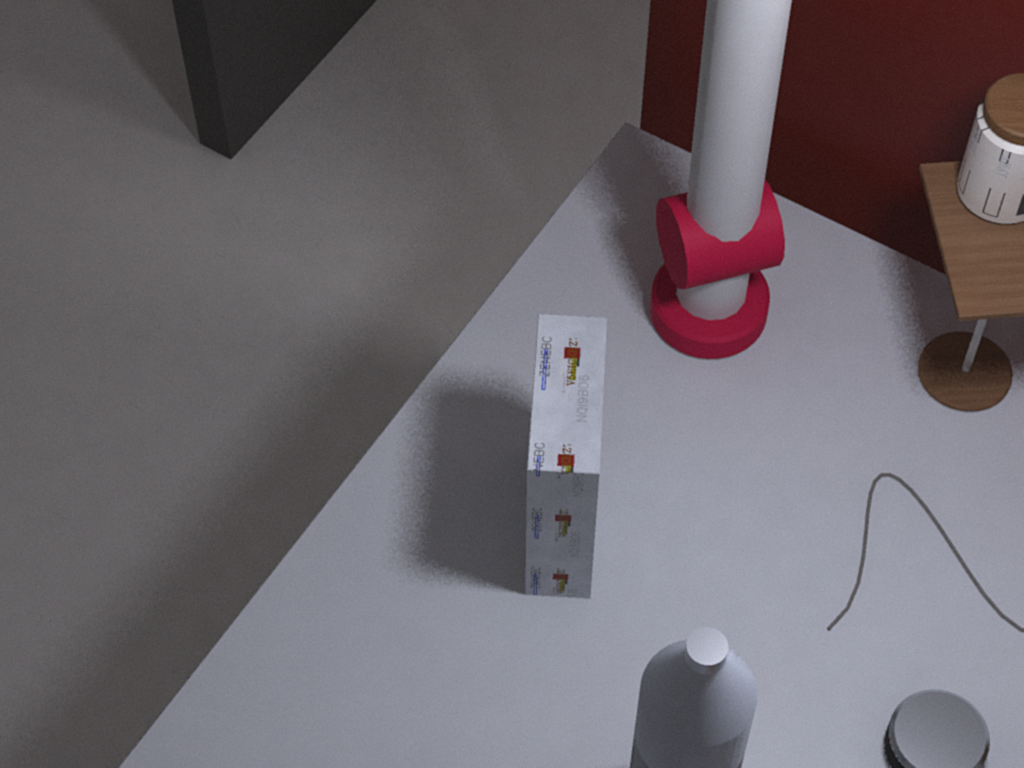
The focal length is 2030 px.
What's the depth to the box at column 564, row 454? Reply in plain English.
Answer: Approximately 1.64 m.
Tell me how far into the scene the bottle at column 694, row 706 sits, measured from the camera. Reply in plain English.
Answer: Roughly 1.47 m.
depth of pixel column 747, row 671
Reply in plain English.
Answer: 1.51 m, roughly.
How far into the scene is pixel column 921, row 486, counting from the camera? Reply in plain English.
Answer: Looks like 1.88 m.
